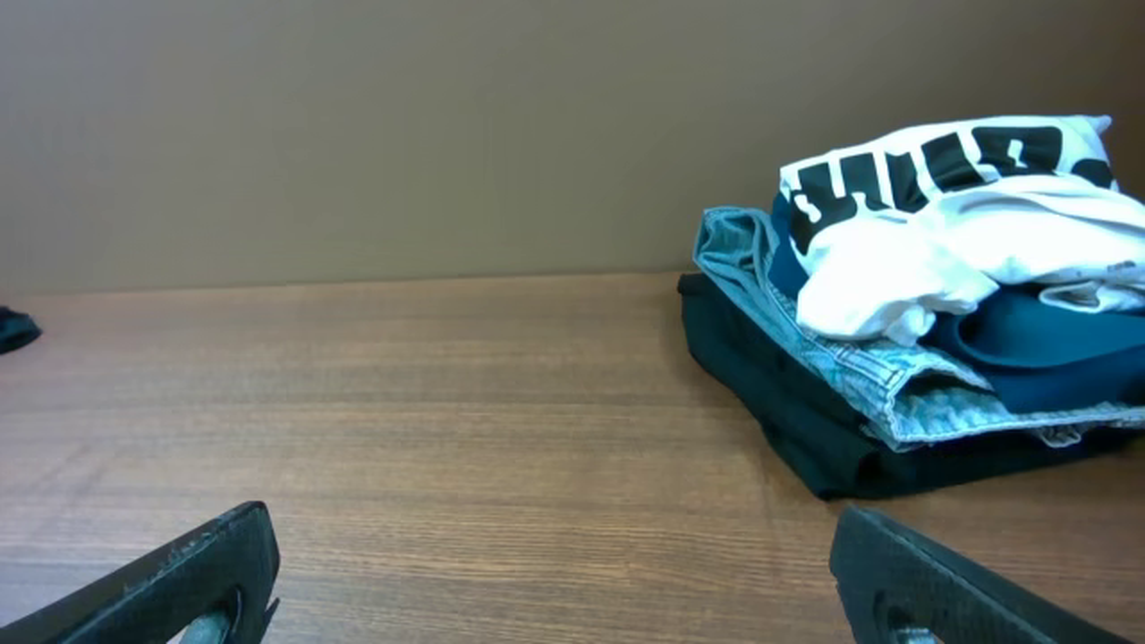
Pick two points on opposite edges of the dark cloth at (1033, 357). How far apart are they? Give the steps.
Physical size ~ 6.1 cm
Endpoints: (1033, 292), (1033, 410)
Size in the image = 410 - 292 = 118 px
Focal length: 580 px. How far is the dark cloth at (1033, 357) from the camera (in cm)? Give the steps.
Distance from the camera = focal length * physical size / size in the image = 580 * 6.1 / 118 = 30.0 cm
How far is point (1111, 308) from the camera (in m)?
0.286
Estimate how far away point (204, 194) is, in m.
0.618
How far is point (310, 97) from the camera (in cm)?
55.2
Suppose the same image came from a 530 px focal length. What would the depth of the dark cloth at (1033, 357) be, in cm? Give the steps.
Distance from the camera = focal length * physical size / size in the image = 530 * 6.1 / 118 = 27.4 cm
